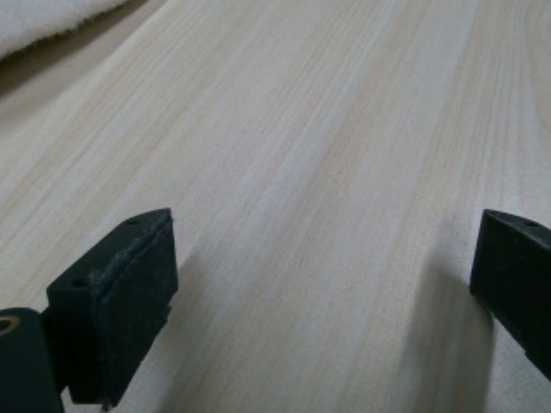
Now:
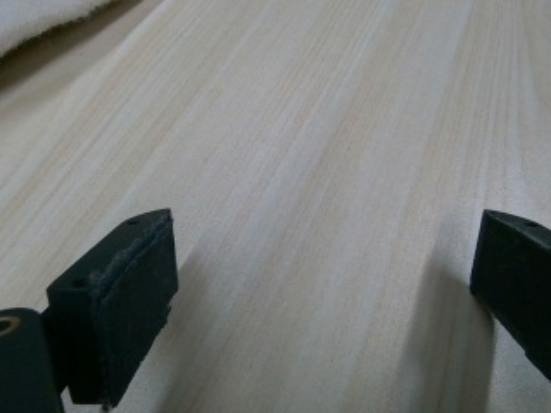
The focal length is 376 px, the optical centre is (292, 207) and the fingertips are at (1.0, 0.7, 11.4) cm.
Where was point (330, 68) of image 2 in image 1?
[324, 85]
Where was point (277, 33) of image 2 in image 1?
[270, 47]
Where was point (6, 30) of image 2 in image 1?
out of view
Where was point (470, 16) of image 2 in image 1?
[471, 32]
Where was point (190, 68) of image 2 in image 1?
[180, 82]
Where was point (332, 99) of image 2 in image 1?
[325, 118]
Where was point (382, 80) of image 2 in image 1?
[377, 99]
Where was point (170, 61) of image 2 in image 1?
[159, 75]
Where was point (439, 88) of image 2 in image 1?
[436, 109]
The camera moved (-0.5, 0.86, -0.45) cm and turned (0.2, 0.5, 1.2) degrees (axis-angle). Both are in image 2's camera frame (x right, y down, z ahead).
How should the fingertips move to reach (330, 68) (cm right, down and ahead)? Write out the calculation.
Match in image 1: (324, 85)
Lens distortion: small
With the camera's turn undone = (324, 85) rotated by (-0.2, -0.5, -1.2) degrees = (318, 86)
Parallax in y = 86 - 68 = 18 px
Pixels from centre = 86 - 207 = -121 px
Depth = (focal length * move down - pixels from centre * move ahead) / parallax = (376 * 0.86 - (-121) * (-0.45)) / 18 = (323.36 - 54.45) / 18 = 268.91 / 18 = 14.9 cm
Right of the camera = (x - centre x) * depth / focal length = (330 - 292) * 14.9 / 376 = 1.5 cm
Down from the camera = (y - centre y) * depth / focal length = (68 - 207) * 14.9 / 376 = -5.5 cm
Offset = (right, down, depth) - fingertips = (1.5, -5.5, 14.9) - (1.0, 0.7, 11.4) = (0.5, -6.2, 3.5) cm
Would the fingertips close on that exact spot? no
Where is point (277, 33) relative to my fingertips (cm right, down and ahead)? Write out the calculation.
Match in image 1: (270, 47)
Lens distortion: small
With the camera's turn undone = (270, 47) rotated by (-0.2, -0.5, -1.2) degrees = (263, 49)
Parallax in y = 49 - 33 = 16 px
Pixels from centre = 49 - 207 = -158 px
Depth = (focal length * move down - pixels from centre * move ahead) / parallax = (376 * 0.86 - (-158) * (-0.45)) / 16 = (323.36 - 71.1) / 16 = 252.26 / 16 = 15.8 cm
Right of the camera = (x - centre x) * depth / focal length = (277 - 292) * 15.8 / 376 = -0.6 cm
Down from the camera = (y - centre y) * depth / focal length = (33 - 207) * 15.8 / 376 = -7.3 cm
Offset = (right, down, depth) - fingertips = (-0.6, -7.3, 15.8) - (1.0, 0.7, 11.4) = (-1.6, -8.0, 4.4) cm
Would the fingertips close on that exact spot? no
